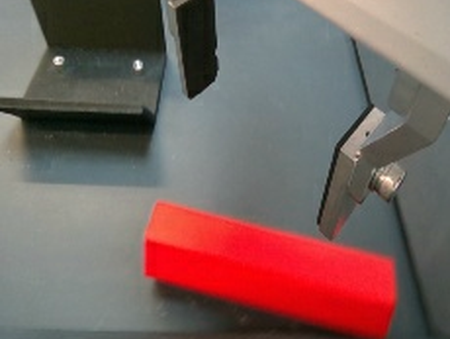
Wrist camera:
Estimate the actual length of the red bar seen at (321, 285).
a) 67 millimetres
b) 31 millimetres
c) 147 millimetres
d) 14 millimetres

c

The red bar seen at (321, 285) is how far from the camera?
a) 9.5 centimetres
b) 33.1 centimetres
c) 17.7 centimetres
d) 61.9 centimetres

c

